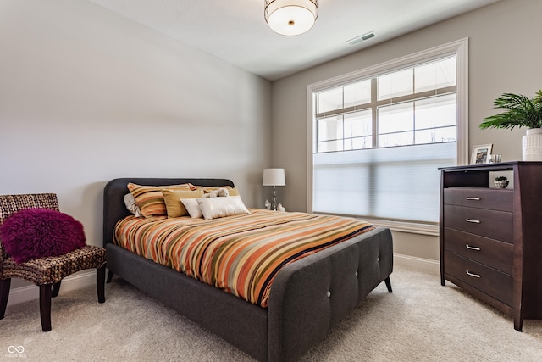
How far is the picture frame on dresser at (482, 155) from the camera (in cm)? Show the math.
Edge pixels: (471, 154), (491, 154)
Actual span ~ 19.4 cm
Span in pixels = 491 - 471 = 20 px
Focal length ~ 260 px
Distance from the camera = focal length * actual span / span in pixels = 260 * 19.4 / 20 = 252.2 cm
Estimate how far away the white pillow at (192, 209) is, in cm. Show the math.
Edge pixels: (180, 198), (202, 217)
Actual span ~ 27.7 cm
Span in pixels = sqrt((202 - 180)**2 + (217 - 198)**2) = 29 px
Distance from the camera = focal length * actual span / span in pixels = 260 * 27.7 / 29 = 248.3 cm
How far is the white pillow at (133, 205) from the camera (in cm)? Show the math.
Edge pixels: (126, 194), (137, 217)
Actual span ~ 26.0 cm
Span in pixels = sqrt((137 - 126)**2 + (217 - 194)**2) = 25 px
Distance from the camera = focal length * actual span / span in pixels = 260 * 26.0 / 25 = 270.4 cm
